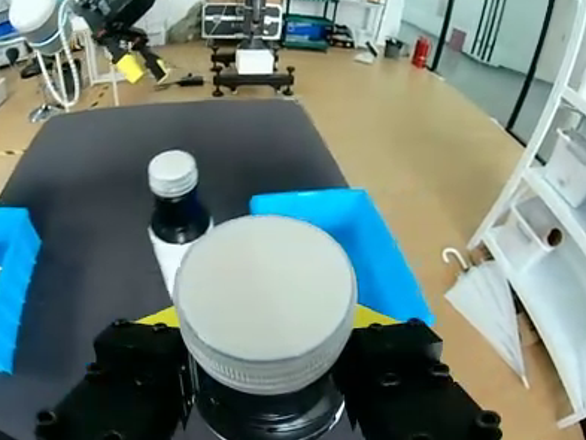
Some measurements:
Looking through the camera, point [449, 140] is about 94.6 in away.
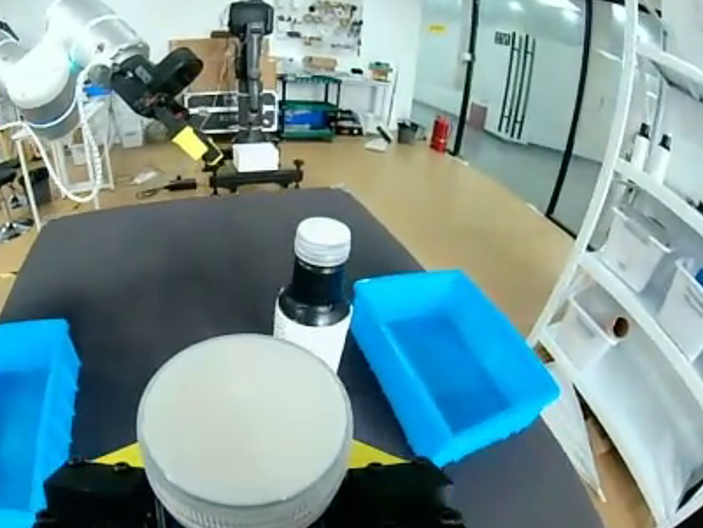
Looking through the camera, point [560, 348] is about 57.5 in away.
